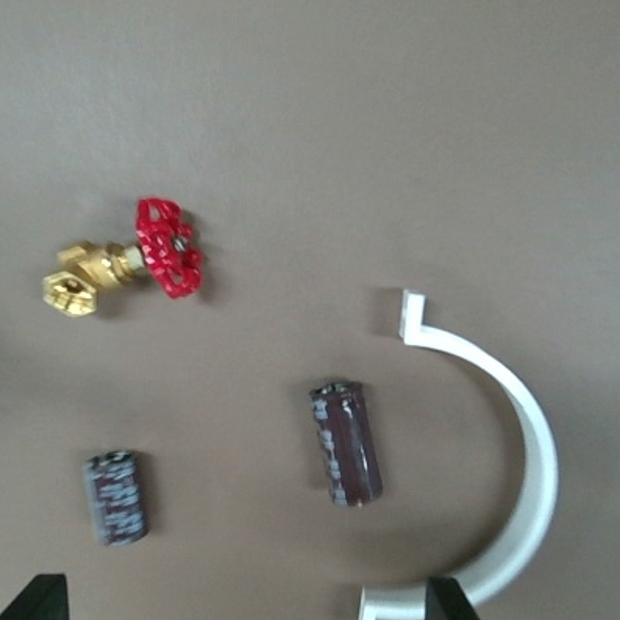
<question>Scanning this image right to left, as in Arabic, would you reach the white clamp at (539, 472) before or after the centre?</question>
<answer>Before.</answer>
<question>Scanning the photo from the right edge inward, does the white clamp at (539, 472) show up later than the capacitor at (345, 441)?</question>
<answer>No.</answer>
